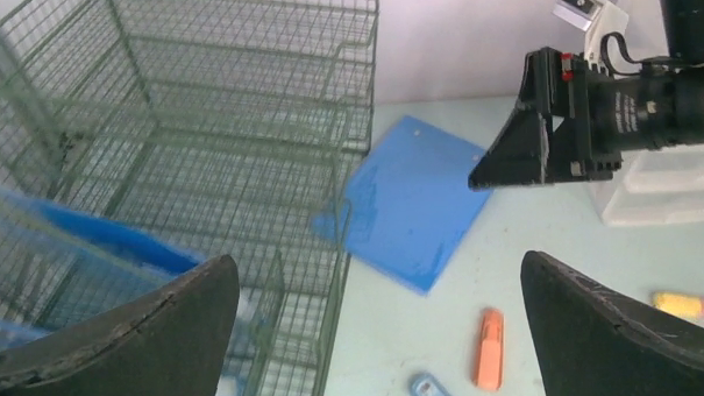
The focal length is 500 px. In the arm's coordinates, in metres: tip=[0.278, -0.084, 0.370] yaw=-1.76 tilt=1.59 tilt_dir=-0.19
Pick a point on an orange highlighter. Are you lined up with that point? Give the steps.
Orange highlighter: at (492, 323)
Going straight down, the gripper lands: below the image
Gap right in the image ≈ 0.129 m
Gap up in the image ≈ 0.159 m
Image right, in the arm's axes = (cos(yaw), sin(yaw)) = (cos(-1.76), sin(-1.76)) = (-0.188, -0.982)
Image up, in the arm's axes = (-sin(yaw), cos(yaw)) = (0.982, -0.188)
Move = gap right × image right + gap up × image up = 0.129 × (-0.188, -0.982) + 0.159 × (0.982, -0.188) = (0.132, -0.157) m
Goal = tip + move = (0.278, -0.084) + (0.132, -0.157) = (0.410, -0.241) m
Distance to move = √(0.132² + (-0.157)²) = 0.205 m
Lined up (within 0.02 m)? 0.205 ≥ 0.02, so no
